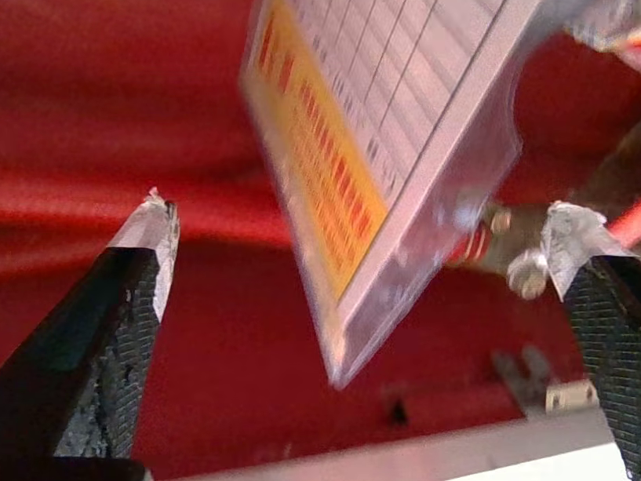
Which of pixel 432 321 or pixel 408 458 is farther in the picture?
pixel 432 321

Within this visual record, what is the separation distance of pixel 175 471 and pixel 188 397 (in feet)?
0.110

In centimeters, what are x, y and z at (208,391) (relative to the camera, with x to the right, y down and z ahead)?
(-5.2, 7.1, 24.2)

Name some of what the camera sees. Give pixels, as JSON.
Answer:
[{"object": "inspection card", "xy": [366, 140]}]

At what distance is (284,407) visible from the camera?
25.0cm

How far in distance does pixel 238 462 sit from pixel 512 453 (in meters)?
0.127

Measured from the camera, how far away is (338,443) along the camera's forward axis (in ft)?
0.804

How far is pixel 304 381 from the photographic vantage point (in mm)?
263

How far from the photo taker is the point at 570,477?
0.848 feet

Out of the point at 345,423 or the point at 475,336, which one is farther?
the point at 475,336

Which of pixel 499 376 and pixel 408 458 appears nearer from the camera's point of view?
pixel 408 458

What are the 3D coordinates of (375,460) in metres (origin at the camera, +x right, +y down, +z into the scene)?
(0.025, 0.098, 0.229)

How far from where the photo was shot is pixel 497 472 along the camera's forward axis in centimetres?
23.3

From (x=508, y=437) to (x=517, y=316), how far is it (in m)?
0.118

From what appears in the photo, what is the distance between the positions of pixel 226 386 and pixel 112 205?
0.103 meters

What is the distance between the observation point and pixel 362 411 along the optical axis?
0.864 ft

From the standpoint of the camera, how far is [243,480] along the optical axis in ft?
0.694

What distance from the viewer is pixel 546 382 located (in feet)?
1.028
